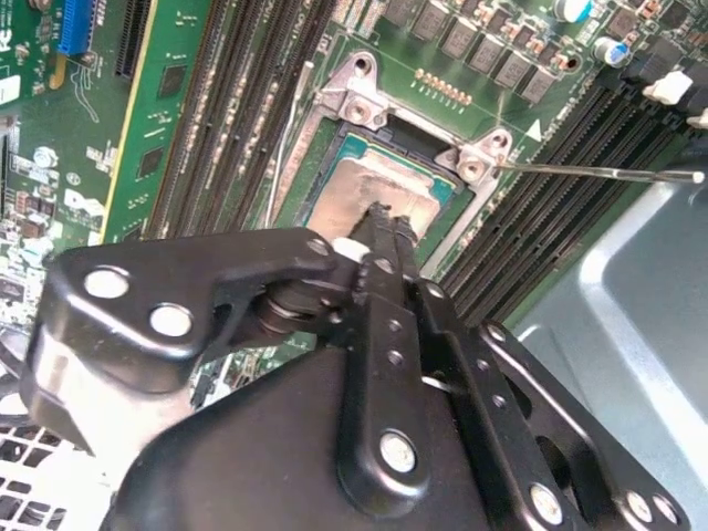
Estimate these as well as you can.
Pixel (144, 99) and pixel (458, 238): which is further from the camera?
I'd go with pixel (458, 238).
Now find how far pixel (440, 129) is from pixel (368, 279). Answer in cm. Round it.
Around 7cm.
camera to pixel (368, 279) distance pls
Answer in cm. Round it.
Maybe 11cm.
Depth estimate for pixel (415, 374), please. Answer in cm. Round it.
Its depth is about 8cm.
